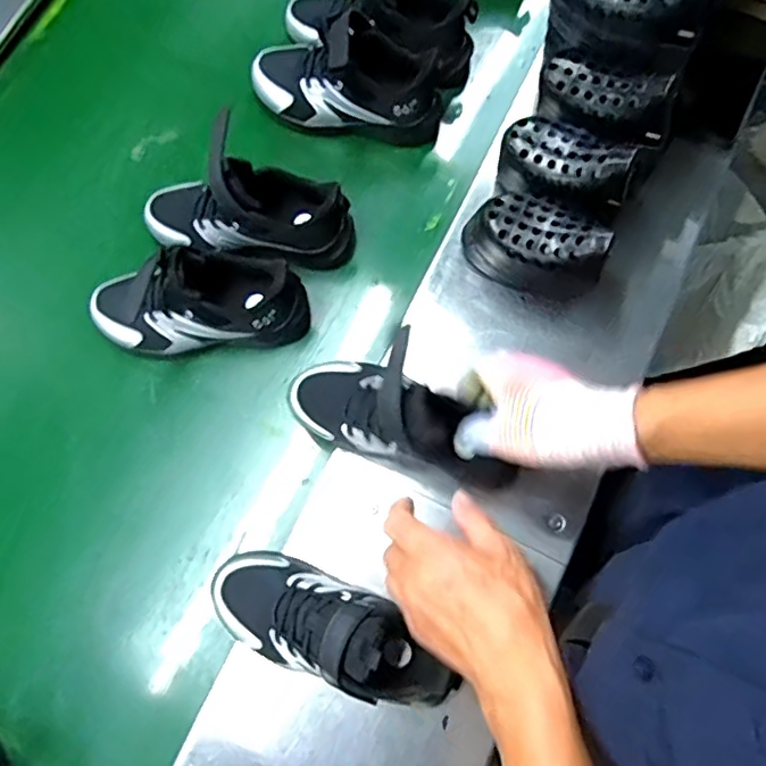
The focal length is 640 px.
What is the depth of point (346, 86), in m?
0.638
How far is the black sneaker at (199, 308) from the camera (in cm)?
62.5
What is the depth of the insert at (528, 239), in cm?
60.8
